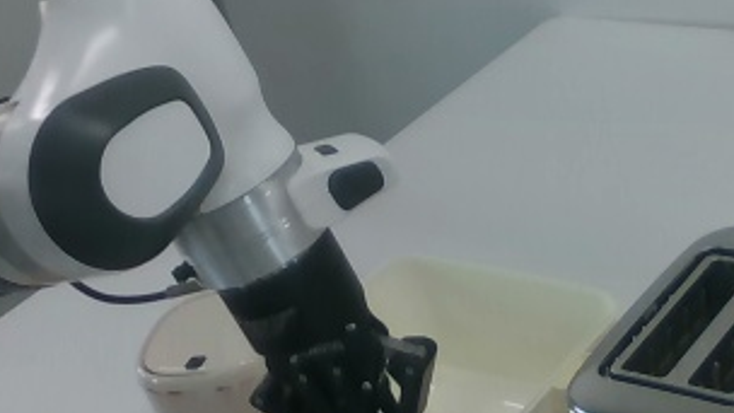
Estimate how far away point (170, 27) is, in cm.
75.3
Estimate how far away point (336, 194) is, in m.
0.821
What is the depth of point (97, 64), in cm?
72.5
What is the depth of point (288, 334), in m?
0.833
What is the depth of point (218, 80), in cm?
77.2
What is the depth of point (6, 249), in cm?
72.1
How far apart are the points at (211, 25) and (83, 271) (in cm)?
15.0
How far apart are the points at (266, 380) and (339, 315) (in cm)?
9.2
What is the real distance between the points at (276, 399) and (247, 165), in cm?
17.5
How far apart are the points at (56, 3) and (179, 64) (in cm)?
6.8
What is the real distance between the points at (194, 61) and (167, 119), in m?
0.050
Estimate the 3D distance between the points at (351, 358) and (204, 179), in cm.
16.1
